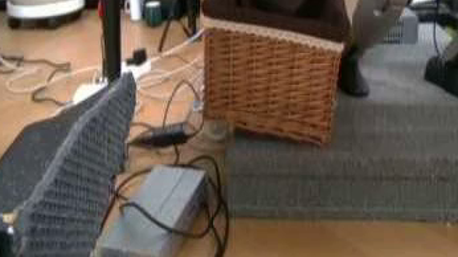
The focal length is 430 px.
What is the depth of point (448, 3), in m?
2.010
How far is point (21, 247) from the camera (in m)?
0.068
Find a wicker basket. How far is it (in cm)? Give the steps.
Location: (270, 78)
Endpoints: (205, 71), (334, 92)
Span in the image = √((334 − 205)² + (92 − 71)²) = 131 px
Real span ≈ 28.4 cm
Depth = focal length × real span / span in the image = 430 × 28.4 / 131 = 93.2 cm
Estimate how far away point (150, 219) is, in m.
0.831
